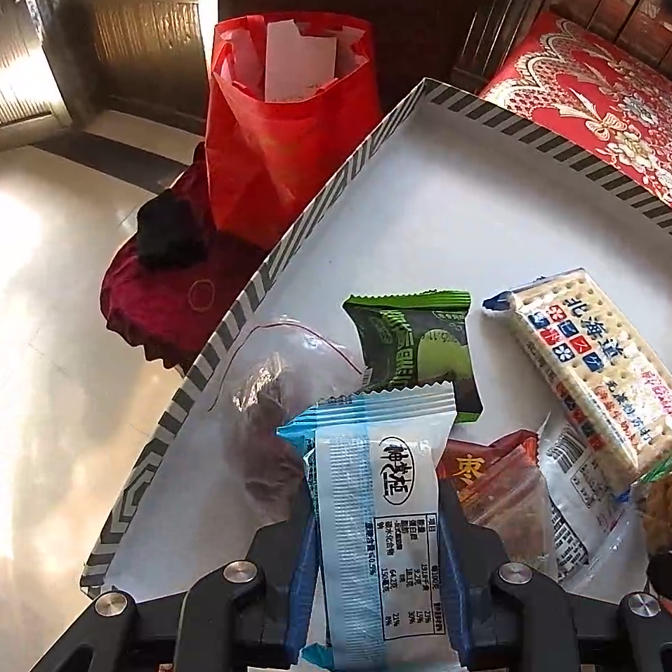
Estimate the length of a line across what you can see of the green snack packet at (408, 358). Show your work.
Actual size ≈ 4.2 cm
Endpoints: (365, 363), (468, 352)
Size in pixels = sqrt((468 - 365)^2 + (363 - 352)^2) = 104 px
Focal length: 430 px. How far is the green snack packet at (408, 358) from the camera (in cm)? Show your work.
Depth = focal length * actual size / size in pixels = 430 * 4.2 / 104 = 17.4 cm
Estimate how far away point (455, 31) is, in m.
0.43
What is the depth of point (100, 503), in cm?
85.9
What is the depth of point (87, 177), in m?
1.12
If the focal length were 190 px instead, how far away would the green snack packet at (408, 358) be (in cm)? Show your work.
Depth = focal length * actual size / size in pixels = 190 * 4.2 / 104 = 7.7 cm
